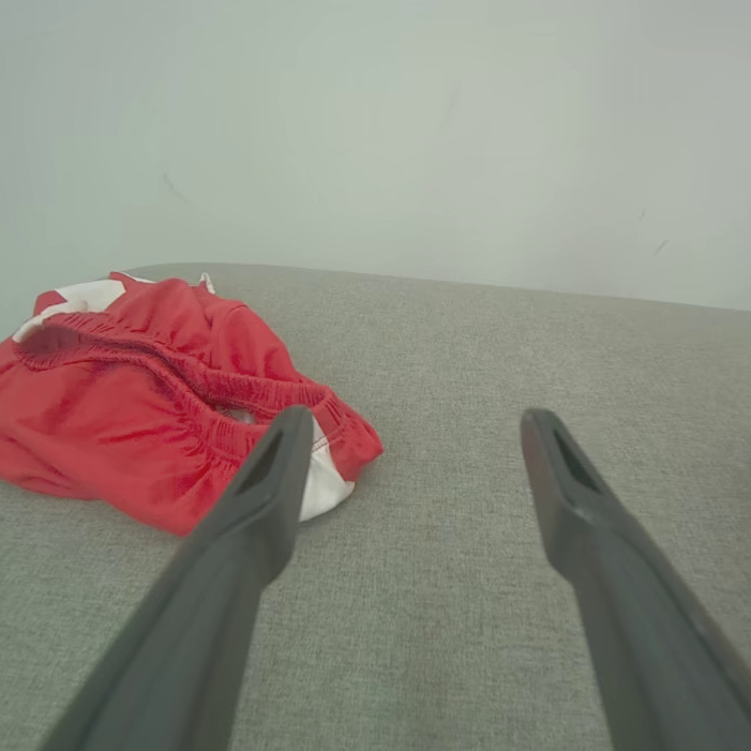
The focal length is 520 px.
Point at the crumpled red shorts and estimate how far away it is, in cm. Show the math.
Pixel: (141, 407)
Opposite edges: (96, 499), (263, 323)
Span in pixels = sqrt((263 - 96)^2 + (499 - 323)^2) = 243 px
True span ≈ 11.2 cm
Depth = focal length * true span / span in pixels = 520 * 11.2 / 243 = 24.0 cm
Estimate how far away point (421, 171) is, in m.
0.585
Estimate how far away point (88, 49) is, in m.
0.536
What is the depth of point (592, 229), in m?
0.609
